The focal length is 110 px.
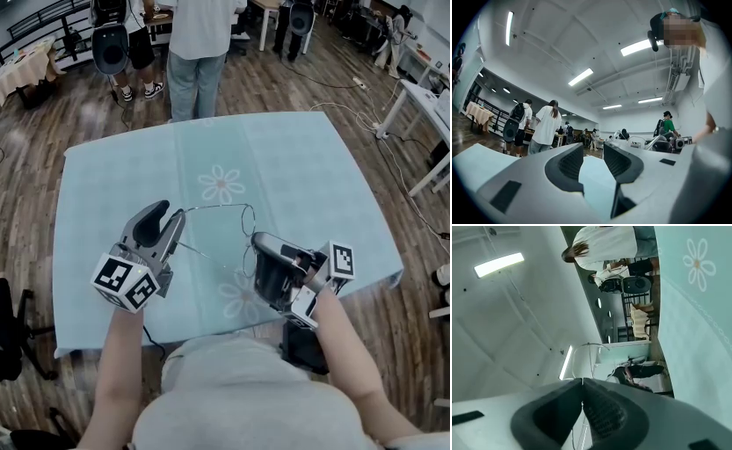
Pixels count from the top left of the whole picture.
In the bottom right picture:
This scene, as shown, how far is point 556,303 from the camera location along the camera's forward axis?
12.351 ft

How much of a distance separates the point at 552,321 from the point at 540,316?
67.1 centimetres

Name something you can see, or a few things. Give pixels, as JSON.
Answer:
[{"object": "wire", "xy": [590, 359]}]

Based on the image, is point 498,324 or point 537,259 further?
point 537,259

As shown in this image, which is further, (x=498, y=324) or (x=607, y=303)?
(x=607, y=303)

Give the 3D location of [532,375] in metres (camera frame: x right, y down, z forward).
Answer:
(-1.728, 1.164, 3.048)

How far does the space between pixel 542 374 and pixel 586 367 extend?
166.5 cm

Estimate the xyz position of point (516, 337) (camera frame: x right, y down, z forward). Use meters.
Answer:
(-1.990, 0.018, 2.622)

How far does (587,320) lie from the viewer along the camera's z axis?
4.179 metres

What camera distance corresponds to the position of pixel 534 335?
10.586 ft

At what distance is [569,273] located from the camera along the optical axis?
299.0cm

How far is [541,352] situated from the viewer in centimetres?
349.1

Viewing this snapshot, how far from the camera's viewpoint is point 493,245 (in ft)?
4.050

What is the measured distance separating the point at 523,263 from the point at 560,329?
2749 mm

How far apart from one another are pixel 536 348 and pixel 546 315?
1205 millimetres

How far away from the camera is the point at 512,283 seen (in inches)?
72.12

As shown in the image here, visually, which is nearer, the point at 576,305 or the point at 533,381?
the point at 533,381

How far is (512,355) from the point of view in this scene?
246.4 cm
